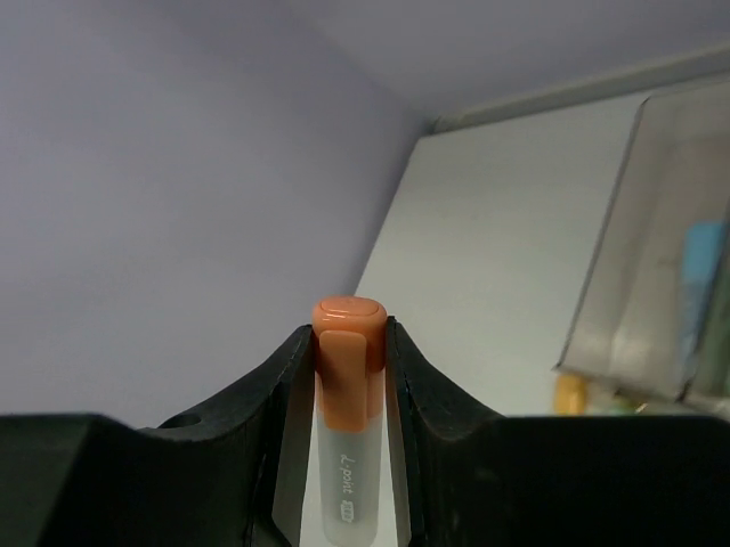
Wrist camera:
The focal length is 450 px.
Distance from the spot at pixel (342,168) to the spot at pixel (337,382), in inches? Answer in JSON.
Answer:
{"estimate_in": 21.9}
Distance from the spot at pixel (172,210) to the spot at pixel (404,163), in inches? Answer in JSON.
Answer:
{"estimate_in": 14.0}
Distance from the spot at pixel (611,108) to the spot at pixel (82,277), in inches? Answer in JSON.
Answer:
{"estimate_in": 23.5}
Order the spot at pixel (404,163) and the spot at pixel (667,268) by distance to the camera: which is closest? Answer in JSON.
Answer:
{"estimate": "spot at pixel (667,268)"}
